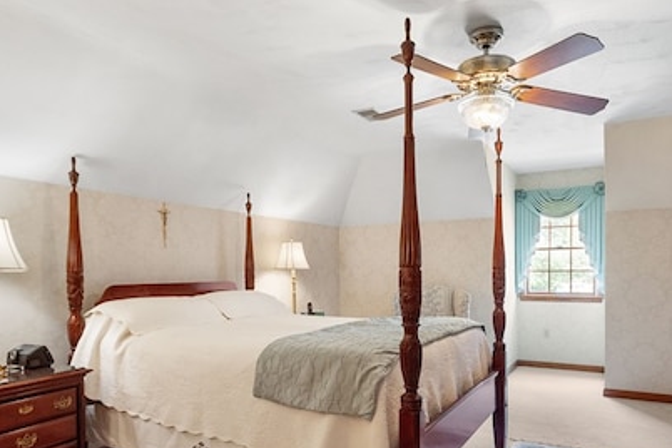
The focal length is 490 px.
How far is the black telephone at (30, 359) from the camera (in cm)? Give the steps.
Edges: (6, 359), (52, 355)
Actual size parallel to the image plane ≈ 25.0 cm
Size in the image = sqrt((52 - 6)^2 + (359 - 355)^2) = 46 px
Distance = focal length * actual size / size in the image = 490 * 25.0 / 46 = 266.3 cm
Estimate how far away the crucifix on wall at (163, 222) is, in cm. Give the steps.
Edges: (161, 203), (167, 245)
Actual size parallel to the image plane ≈ 33.7 cm
Size in the image = sqrt((167 - 161)^2 + (245 - 203)^2) = 42 px
Distance = focal length * actual size / size in the image = 490 * 33.7 / 42 = 393.2 cm
